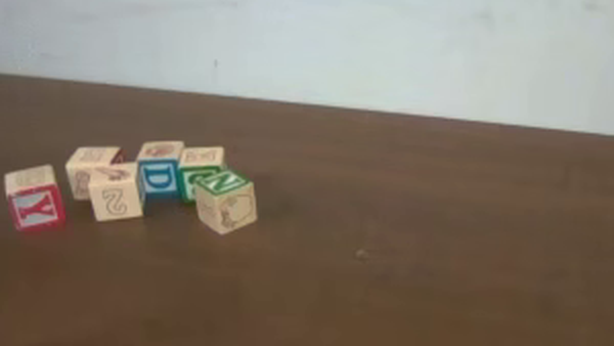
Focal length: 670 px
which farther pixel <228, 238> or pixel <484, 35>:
pixel <484, 35>
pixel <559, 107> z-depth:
59.1 cm
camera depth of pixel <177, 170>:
51.1 cm
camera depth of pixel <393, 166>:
54.8 cm
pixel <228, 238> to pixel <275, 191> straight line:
7.0 cm
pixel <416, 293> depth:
39.7 cm
